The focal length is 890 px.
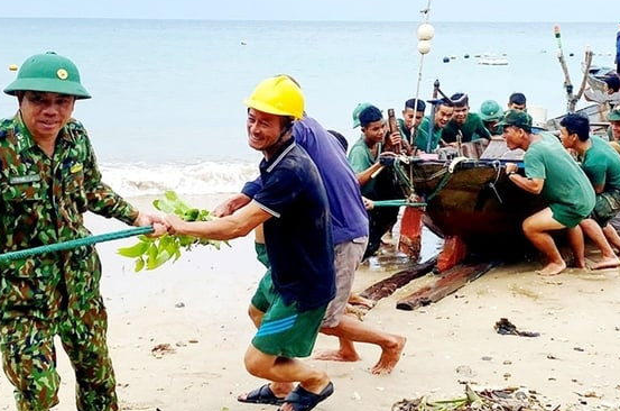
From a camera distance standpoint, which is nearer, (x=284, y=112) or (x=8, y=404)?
(x=284, y=112)

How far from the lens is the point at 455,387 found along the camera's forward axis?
17.8 ft

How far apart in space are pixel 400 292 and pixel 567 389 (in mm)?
3049

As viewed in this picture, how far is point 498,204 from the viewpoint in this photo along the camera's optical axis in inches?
360

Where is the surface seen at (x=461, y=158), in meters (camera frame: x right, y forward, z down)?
(1.49, 8.73, -0.46)

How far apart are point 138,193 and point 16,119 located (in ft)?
42.5

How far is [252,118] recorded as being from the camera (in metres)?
4.34

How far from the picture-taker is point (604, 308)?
24.8 ft

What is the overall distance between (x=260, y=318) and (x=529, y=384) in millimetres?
1708

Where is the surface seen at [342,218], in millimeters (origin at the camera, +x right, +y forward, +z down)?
(194, 5296, 77)

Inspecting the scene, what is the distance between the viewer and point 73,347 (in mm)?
4125

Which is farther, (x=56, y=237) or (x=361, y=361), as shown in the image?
(x=361, y=361)

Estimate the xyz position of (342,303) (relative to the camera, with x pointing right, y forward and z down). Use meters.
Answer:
(0.19, 5.19, 0.57)

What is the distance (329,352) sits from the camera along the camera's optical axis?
6158mm

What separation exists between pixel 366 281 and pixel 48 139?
5517 mm

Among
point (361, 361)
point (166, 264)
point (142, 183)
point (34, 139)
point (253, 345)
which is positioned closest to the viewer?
point (34, 139)

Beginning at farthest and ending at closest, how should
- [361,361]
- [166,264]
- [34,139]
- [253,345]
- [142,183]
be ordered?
[142,183], [166,264], [361,361], [253,345], [34,139]

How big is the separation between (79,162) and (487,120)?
8342mm

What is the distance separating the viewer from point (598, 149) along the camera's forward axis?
9230 millimetres

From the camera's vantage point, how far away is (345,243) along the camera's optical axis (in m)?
5.27

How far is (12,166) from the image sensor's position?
3760 millimetres

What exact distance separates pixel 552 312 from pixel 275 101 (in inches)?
163

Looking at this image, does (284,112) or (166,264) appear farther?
(166,264)
